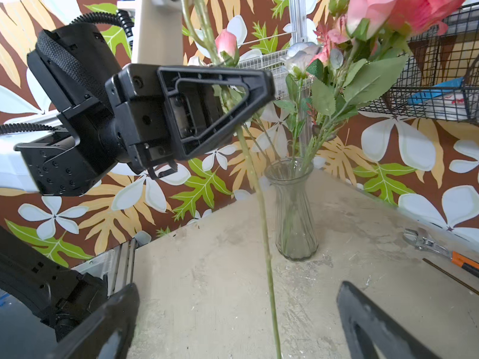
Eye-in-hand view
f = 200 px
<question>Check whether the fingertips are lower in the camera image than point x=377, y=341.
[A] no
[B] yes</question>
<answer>A</answer>
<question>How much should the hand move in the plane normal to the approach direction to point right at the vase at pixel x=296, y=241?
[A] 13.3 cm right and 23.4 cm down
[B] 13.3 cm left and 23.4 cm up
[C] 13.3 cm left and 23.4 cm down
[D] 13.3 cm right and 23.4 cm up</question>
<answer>A</answer>
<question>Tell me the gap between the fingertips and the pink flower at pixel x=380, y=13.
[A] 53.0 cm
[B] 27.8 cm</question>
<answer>B</answer>
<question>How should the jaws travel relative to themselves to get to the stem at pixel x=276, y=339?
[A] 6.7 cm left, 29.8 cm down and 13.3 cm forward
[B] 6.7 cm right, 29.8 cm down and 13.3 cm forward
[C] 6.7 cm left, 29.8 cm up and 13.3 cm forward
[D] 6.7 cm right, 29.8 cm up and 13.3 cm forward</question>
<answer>B</answer>
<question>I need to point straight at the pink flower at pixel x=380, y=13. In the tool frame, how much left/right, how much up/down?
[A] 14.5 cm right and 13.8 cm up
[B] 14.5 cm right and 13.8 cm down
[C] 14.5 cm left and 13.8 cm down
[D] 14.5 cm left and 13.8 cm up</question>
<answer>A</answer>
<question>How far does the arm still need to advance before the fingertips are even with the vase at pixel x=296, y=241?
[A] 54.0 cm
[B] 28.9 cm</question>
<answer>B</answer>
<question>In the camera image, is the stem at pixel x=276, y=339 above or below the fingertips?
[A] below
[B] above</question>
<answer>A</answer>
